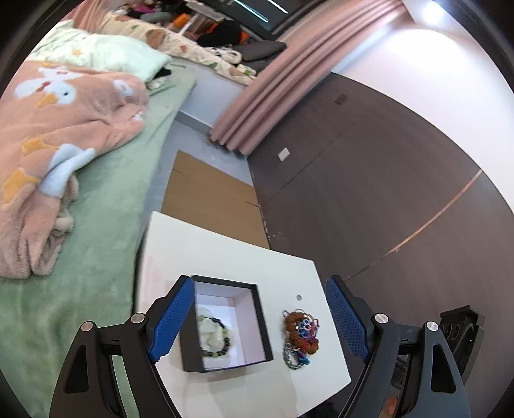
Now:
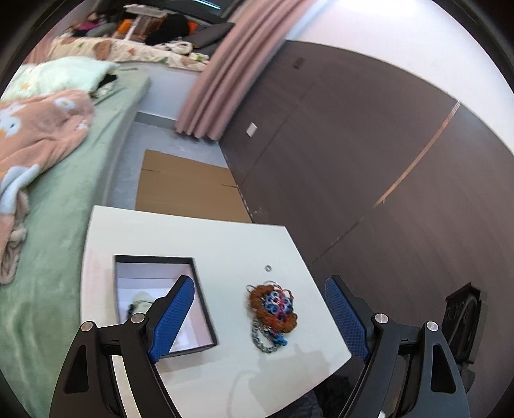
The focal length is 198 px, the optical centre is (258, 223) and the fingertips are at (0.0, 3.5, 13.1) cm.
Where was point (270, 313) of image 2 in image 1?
[302, 337]
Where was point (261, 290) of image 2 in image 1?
[295, 316]
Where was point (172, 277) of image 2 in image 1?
[228, 297]
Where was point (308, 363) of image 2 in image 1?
[320, 381]
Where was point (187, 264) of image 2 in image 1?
[249, 289]
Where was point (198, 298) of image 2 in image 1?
[256, 320]
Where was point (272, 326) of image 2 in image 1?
[302, 348]
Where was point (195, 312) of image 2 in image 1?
[252, 331]
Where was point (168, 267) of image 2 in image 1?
[233, 289]
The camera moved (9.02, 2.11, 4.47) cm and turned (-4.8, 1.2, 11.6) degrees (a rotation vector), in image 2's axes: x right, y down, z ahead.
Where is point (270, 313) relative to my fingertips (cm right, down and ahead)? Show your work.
Same point in image 1: (302, 337)
Lens distortion: too large to triangulate
Estimated depth ~ 28.7 cm
Right of the camera ~ 1.9 cm
Down from the camera ~ 14.1 cm
Offset = (right, down, depth) - fingertips = (1.9, 14.1, 28.7) - (0.0, 3.5, 13.1) = (1.9, 10.6, 15.6) cm
If I closed now, would that point be between the fingertips? no
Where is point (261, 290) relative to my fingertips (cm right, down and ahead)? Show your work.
Same point in image 1: (295, 316)
Lens distortion: too large to triangulate
Estimated depth ~ 31.8 cm
Right of the camera ~ 0.5 cm
Down from the camera ~ 11.1 cm
Offset = (right, down, depth) - fingertips = (0.5, 11.1, 31.8) - (0.0, 3.5, 13.1) = (0.5, 7.6, 18.7) cm
If I closed now, would that point be between the fingertips? no
